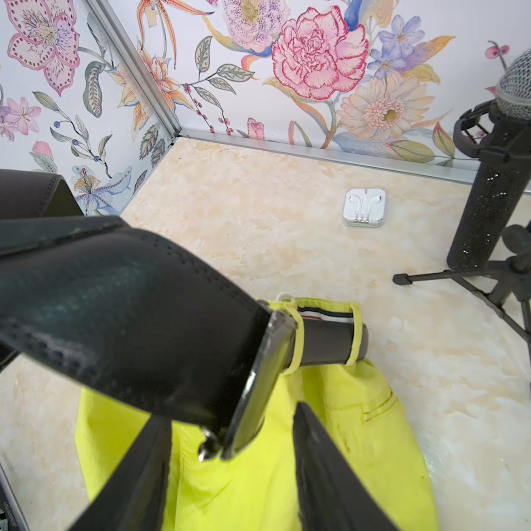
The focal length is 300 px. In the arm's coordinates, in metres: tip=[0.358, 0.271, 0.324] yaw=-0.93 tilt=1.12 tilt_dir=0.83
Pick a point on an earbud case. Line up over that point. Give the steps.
Earbud case: at (364, 207)
Where the gripper would land: (334, 465)
Error right in the image ≈ 0.104 m
Error up in the image ≈ 0.302 m
Image right, in the arm's axes = (cos(yaw), sin(yaw)) = (cos(-0.93), sin(-0.93)) = (0.598, -0.802)
Image up, in the arm's axes = (-sin(yaw), cos(yaw)) = (0.802, 0.598)
Move = error right × image right + error up × image up = 0.104 × (0.598, -0.802) + 0.302 × (0.802, 0.598) = (0.304, 0.097) m
New position = tip + move = (0.358, 0.271) + (0.304, 0.097) = (0.662, 0.368) m
Length of the move = √(0.304² + 0.097²) = 0.319 m
Lined up to begin with (within 0.02 m)? 0.319 ≥ 0.02, so no
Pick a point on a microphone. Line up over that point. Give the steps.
Microphone: at (505, 184)
Where the gripper would land: (334, 465)
Error right in the image ≈ 0.200 m
Error up in the image ≈ 0.191 m
Image right, in the arm's axes = (cos(yaw), sin(yaw)) = (cos(-0.93), sin(-0.93)) = (0.598, -0.802)
Image up, in the arm's axes = (-sin(yaw), cos(yaw)) = (0.802, 0.598)
Move = error right × image right + error up × image up = 0.200 × (0.598, -0.802) + 0.191 × (0.802, 0.598) = (0.273, -0.046) m
New position = tip + move = (0.358, 0.271) + (0.273, -0.046) = (0.631, 0.225) m
Length of the move = √(0.273² + (-0.046)²) = 0.277 m
Lined up to begin with (within 0.02 m)? 0.277 ≥ 0.02, so no
